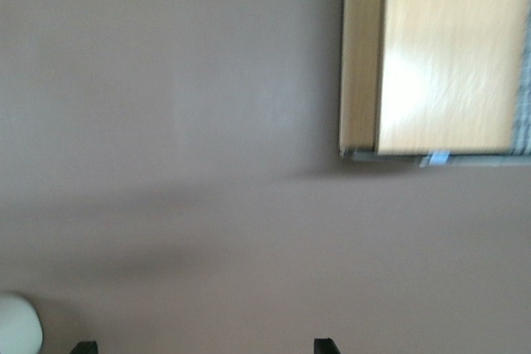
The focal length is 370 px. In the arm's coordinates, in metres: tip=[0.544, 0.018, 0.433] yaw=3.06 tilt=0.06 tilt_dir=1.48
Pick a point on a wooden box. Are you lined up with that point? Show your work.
Wooden box: at (441, 69)
Going straight down, the gripper lands at: (228, 194)
Offset right in the image ≈ 0.249 m
Offset up in the image ≈ 0.158 m
Image right, in the arm's axes = (cos(yaw), sin(yaw)) = (cos(3.06), sin(3.06)) = (-0.997, 0.082)
Image up, in the arm's axes = (-sin(yaw), cos(yaw)) = (-0.082, -0.997)
Move = offset right × image right + offset up × image up = 0.249 × (-0.997, 0.082) + 0.158 × (-0.082, -0.997) = (-0.261, -0.137) m
New position = tip + move = (0.544, 0.018) + (-0.261, -0.137) = (0.283, -0.119) m
Distance to move = √((-0.261)² + (-0.137)²) = 0.295 m
Lined up (within 0.02 m)? 0.295 ≥ 0.02, so no
